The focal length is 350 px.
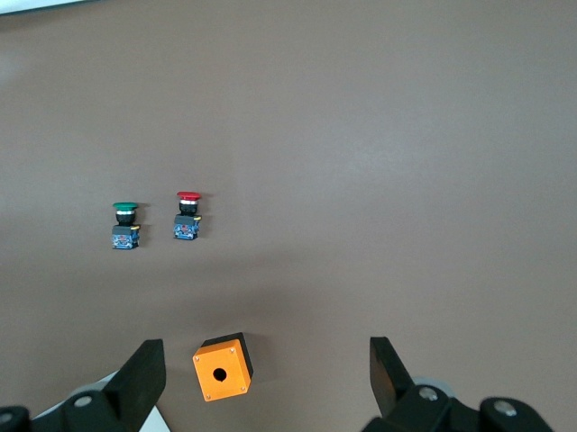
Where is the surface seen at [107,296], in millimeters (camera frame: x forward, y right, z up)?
(621, -328, -142)

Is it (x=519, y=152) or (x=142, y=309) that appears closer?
(x=519, y=152)

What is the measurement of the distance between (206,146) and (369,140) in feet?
0.897

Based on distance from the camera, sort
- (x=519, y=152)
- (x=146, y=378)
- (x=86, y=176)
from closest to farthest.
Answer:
(x=146, y=378), (x=519, y=152), (x=86, y=176)

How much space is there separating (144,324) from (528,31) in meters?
0.808

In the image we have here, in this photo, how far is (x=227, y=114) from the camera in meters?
0.589

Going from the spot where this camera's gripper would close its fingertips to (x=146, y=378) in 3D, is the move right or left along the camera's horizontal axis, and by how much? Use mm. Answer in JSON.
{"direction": "left", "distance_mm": 44}

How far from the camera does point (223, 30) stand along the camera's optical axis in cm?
57.9

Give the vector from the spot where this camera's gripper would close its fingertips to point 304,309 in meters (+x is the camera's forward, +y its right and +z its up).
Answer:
(0.439, 0.034, -0.099)

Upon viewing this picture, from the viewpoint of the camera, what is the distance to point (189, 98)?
59.1 cm

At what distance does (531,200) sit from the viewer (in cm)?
56.7

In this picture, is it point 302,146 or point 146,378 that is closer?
point 146,378

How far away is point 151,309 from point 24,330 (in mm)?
244

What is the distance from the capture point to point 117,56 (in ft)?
1.946

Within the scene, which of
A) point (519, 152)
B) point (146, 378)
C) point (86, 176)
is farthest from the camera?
point (86, 176)

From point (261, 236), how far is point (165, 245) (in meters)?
0.170

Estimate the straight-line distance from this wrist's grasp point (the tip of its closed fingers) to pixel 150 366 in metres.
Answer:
0.053

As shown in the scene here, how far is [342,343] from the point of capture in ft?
1.977

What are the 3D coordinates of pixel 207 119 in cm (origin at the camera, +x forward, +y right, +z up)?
(59.2, -14.1, 16.7)

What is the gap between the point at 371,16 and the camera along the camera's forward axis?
1.850 ft

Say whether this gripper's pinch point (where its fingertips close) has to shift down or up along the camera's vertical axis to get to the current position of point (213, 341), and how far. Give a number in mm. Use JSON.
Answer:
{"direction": "down", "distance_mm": 156}

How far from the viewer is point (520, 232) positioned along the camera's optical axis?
0.572m

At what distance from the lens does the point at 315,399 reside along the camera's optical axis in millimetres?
611

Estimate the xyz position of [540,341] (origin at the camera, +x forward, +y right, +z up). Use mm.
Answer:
(581, 420, -209)

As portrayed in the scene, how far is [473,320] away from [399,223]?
0.208 meters

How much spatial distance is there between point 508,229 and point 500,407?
0.567 meters
